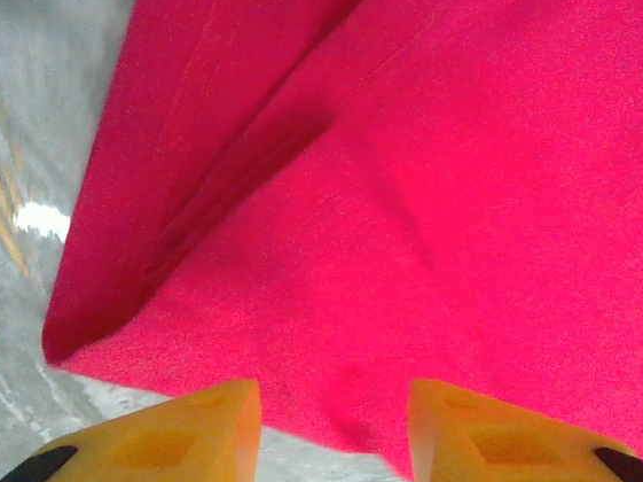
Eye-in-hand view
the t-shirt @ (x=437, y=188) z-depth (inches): 5
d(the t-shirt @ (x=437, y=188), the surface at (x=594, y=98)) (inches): 2
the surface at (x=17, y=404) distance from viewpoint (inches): 5
